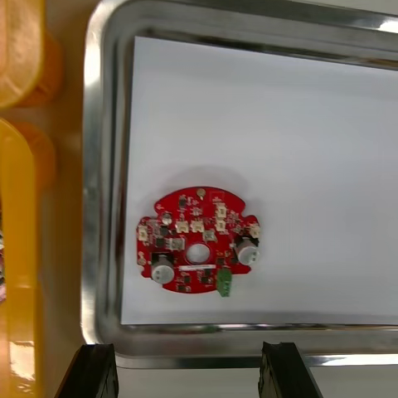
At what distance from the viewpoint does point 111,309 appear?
0.807 feet

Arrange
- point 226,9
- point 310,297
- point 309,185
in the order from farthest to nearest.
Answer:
point 310,297
point 309,185
point 226,9

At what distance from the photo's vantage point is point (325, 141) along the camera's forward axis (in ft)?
0.821

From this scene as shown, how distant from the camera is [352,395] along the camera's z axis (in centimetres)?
31.7

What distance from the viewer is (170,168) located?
0.236 m

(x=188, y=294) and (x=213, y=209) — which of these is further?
(x=188, y=294)

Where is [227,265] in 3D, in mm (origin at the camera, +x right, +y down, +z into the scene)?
(22, 52, 254)

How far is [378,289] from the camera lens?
28.9 cm

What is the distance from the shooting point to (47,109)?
0.217m

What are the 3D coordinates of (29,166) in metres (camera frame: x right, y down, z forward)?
(-0.084, -0.016, 0.160)

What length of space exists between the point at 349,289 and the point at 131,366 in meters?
0.191

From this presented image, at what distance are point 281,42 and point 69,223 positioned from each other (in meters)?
0.195

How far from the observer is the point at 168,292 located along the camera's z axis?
0.257 meters

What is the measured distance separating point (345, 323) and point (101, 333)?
21.0 cm

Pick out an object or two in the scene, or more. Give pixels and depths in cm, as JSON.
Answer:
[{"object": "board", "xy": [197, 242], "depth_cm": 24.2}]

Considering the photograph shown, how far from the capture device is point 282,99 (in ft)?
0.780

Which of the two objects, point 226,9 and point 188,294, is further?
point 188,294

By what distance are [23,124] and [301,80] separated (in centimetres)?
18.8
